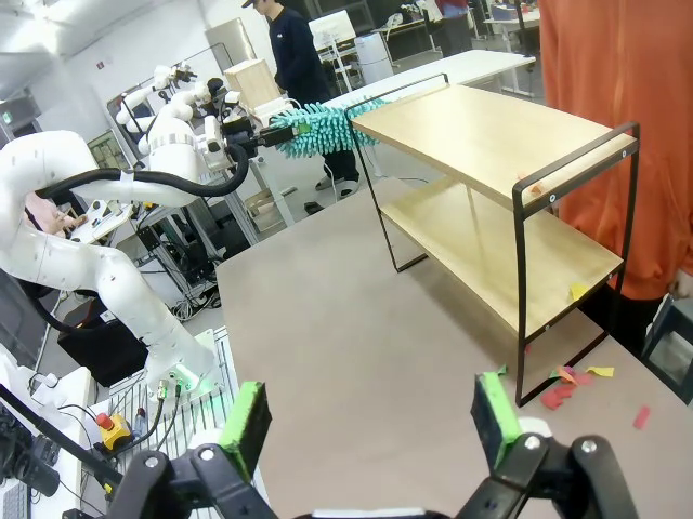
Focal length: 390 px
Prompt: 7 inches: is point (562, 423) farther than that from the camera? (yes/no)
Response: Yes.

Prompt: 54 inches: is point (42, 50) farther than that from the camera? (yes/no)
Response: Yes.

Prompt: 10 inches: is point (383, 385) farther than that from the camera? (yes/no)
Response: Yes.

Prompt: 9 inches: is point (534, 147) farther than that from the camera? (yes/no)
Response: Yes.

